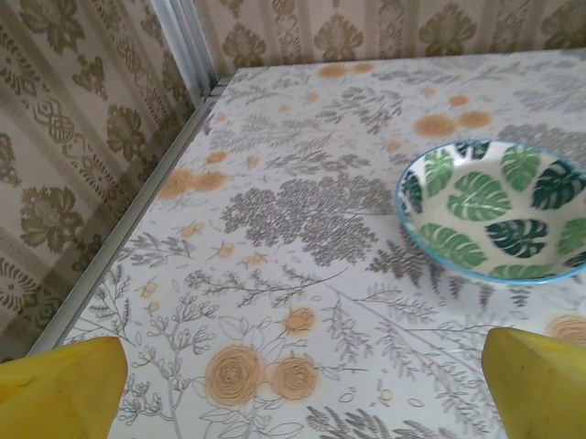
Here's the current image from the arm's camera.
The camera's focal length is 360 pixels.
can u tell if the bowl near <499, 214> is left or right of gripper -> Right, no doubt.
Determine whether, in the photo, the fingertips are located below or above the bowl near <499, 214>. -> The fingertips appear below the bowl near <499, 214> in the photo.
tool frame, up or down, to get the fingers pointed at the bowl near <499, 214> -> It's down.
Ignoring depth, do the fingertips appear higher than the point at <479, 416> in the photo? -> Yes.
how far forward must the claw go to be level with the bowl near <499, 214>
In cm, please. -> The bowl near <499, 214>: 17.5 cm.
